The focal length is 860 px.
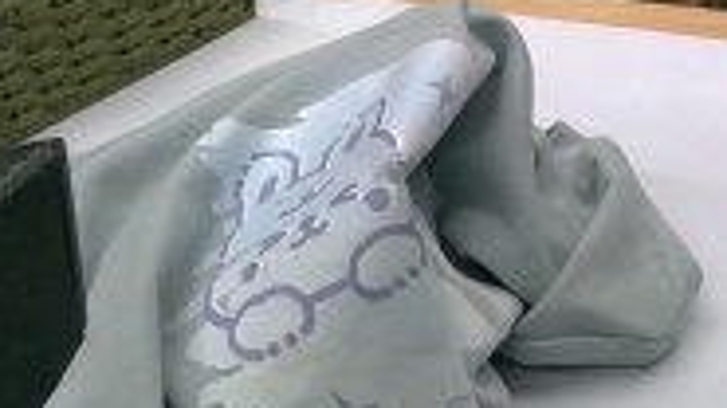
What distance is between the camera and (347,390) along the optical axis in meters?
0.203

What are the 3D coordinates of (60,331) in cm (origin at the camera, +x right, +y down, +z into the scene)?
(-3.1, 1.3, 9.3)

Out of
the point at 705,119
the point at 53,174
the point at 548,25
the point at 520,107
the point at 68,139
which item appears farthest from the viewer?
the point at 548,25

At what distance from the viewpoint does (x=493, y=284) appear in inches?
10.27

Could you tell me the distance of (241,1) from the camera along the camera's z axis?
0.567m

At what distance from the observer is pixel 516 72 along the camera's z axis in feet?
0.821

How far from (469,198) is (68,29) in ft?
0.984

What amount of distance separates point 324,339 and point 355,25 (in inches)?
14.66

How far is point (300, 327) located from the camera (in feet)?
0.673

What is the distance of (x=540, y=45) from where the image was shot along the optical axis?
48.2 centimetres

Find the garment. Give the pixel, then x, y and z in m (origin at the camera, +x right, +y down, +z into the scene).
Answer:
(375,229), at (0.003, 0.006, 0.203)

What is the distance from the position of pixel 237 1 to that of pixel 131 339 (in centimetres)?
39.2

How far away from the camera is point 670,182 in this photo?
346 mm

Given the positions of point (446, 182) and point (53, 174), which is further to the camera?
point (446, 182)

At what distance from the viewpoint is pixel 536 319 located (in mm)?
254

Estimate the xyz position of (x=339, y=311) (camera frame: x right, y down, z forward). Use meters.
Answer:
(-0.005, 0.025, 0.204)

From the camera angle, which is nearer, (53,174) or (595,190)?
(53,174)

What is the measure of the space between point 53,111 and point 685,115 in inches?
13.01
